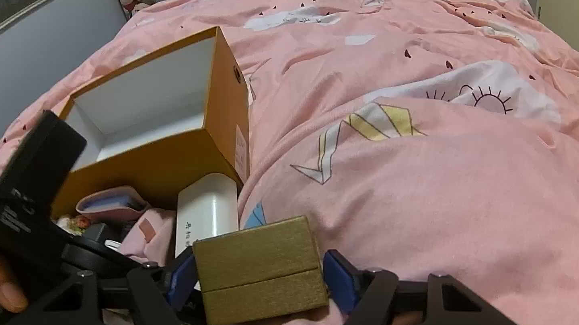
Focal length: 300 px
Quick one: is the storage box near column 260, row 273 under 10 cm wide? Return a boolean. True
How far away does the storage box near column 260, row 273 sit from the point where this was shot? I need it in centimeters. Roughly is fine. Approximately 12 cm
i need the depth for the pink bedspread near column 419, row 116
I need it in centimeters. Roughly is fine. Approximately 19 cm
